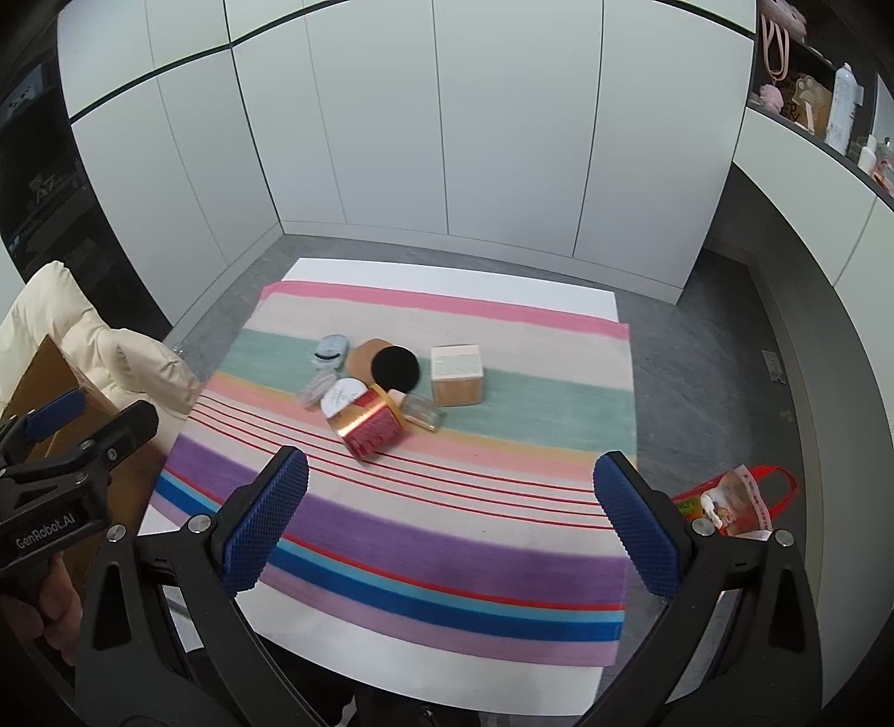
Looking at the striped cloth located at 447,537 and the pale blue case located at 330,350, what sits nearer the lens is the striped cloth.
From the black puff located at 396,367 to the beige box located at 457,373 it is 3.2 inches.
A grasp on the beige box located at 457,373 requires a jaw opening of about 2.1 inches.
